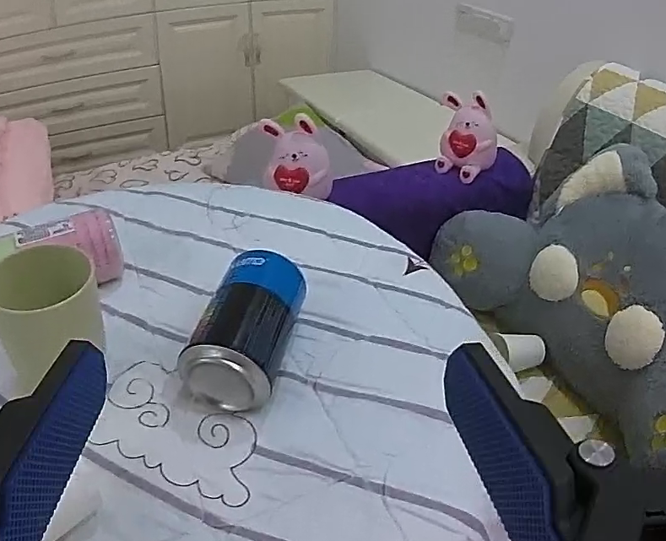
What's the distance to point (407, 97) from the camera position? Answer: 168.4 cm
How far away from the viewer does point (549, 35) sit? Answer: 114.2 cm
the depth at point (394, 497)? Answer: 29.2 cm
